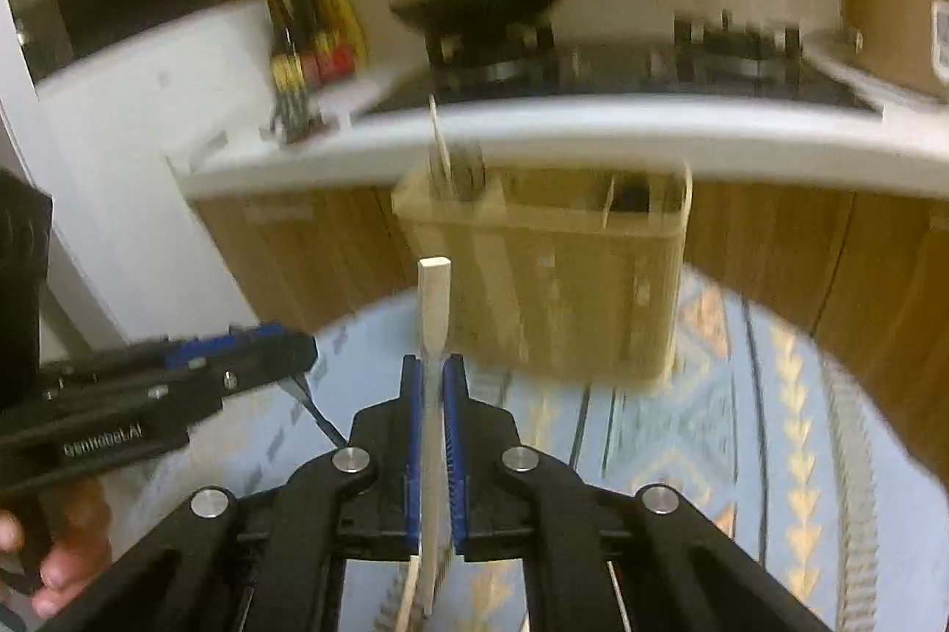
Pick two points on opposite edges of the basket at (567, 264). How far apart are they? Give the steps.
Actual size ≈ 15.0 cm
Opposite edges: (538, 374), (542, 167)
Size in pixels = √((542 − 538)² + (374 − 167)²) = 207 px
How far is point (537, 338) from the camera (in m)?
0.304
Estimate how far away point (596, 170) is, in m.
0.275
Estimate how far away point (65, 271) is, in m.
0.564
